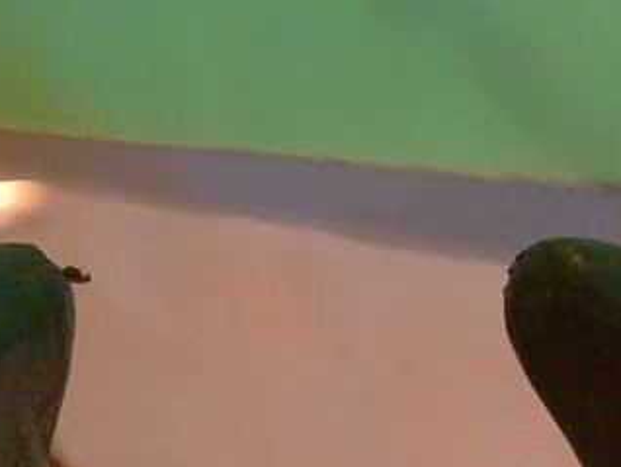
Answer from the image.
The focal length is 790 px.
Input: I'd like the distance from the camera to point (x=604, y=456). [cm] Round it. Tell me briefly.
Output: Approximately 9 centimeters.
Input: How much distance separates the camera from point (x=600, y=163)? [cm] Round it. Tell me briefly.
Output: 25 centimeters from the camera.
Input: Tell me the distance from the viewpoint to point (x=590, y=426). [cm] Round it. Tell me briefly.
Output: 9 centimeters or so.
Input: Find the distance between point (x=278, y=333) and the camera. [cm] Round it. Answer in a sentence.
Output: I'd say 37 centimeters.
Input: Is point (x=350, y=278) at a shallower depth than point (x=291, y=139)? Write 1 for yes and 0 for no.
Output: 0
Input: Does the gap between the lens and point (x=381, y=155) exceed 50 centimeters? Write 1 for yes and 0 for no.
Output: 0
